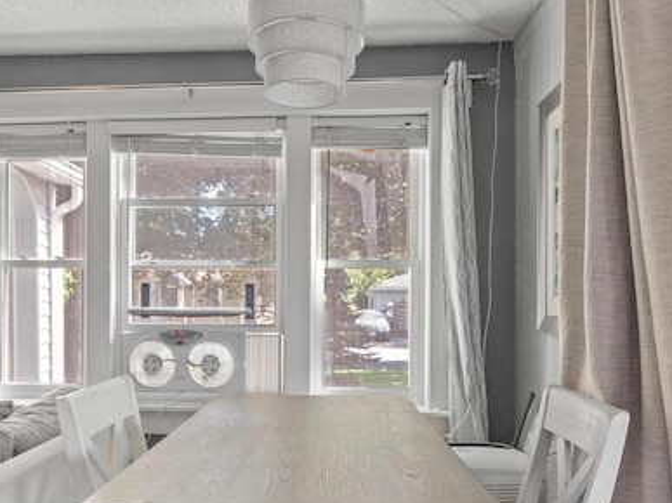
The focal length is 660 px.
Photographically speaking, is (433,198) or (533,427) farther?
(433,198)

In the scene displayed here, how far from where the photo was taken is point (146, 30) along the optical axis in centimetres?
305

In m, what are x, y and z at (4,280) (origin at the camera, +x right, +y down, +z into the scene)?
(-1.75, 0.15, 3.38)

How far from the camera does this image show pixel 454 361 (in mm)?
2952

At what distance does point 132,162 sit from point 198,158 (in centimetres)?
35

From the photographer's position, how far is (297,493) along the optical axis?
1.22 m

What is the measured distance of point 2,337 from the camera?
11.0 feet

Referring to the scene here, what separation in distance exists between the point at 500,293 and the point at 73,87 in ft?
7.64

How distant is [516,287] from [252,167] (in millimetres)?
1425

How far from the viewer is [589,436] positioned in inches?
55.0

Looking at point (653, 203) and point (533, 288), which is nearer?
point (653, 203)

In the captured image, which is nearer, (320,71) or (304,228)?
(320,71)

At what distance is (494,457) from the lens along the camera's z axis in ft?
7.91

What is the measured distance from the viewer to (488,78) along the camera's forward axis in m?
3.20

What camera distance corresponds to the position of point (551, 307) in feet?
8.60

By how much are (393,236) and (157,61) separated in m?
1.47

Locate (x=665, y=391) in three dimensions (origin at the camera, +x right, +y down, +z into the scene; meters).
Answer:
(0.71, 0.30, 1.46)

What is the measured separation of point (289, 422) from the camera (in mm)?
1876

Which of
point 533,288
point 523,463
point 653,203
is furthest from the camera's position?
point 533,288

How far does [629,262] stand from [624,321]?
0.15m

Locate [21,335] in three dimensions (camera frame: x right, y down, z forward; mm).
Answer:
(-1664, 445, 3366)

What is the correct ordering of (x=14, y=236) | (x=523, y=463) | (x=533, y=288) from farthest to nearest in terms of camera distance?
(x=14, y=236)
(x=533, y=288)
(x=523, y=463)

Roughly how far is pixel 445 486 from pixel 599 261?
736 mm
